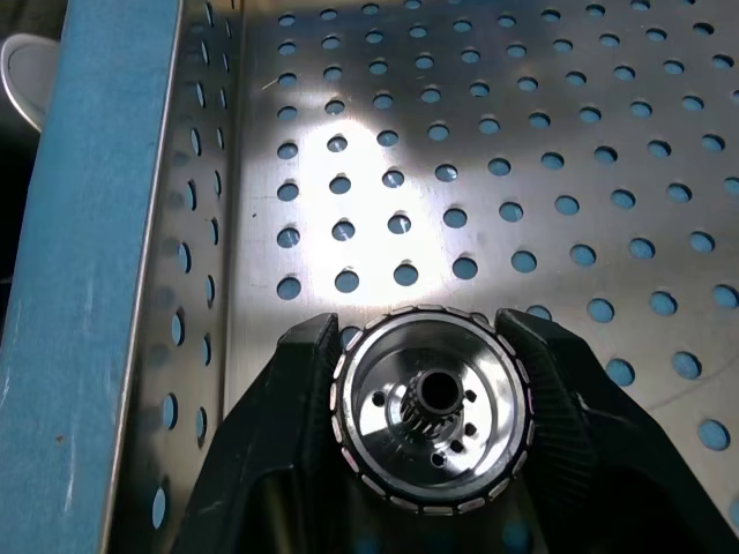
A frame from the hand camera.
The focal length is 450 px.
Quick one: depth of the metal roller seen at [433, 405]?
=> 3.0 in
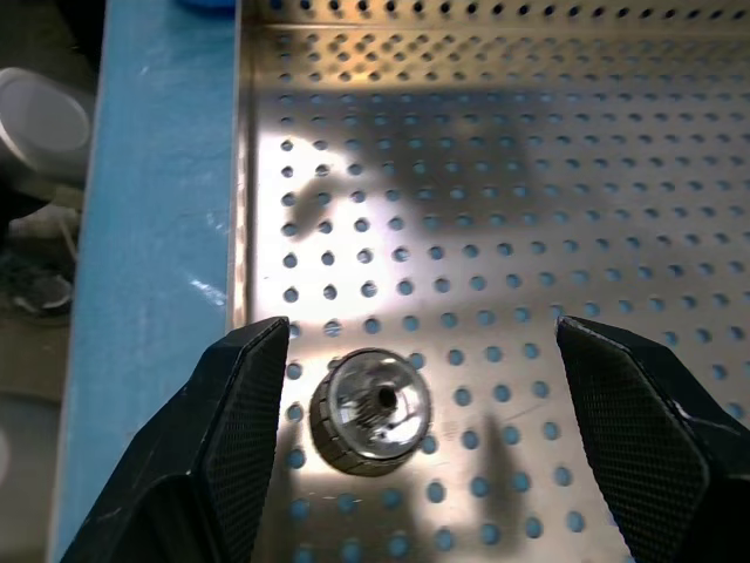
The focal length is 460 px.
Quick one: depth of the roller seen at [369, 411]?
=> 5.1 in
